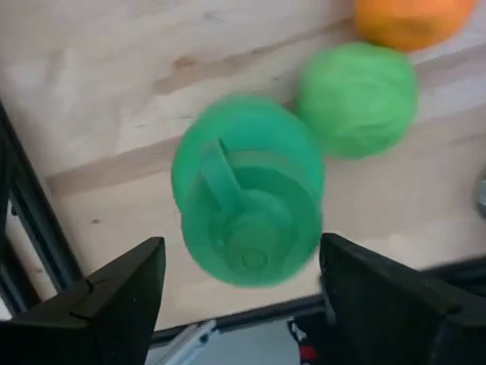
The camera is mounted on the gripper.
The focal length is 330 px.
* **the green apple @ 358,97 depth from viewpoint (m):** 0.201
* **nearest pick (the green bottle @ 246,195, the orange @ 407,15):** green bottle
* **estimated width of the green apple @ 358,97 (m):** 0.074
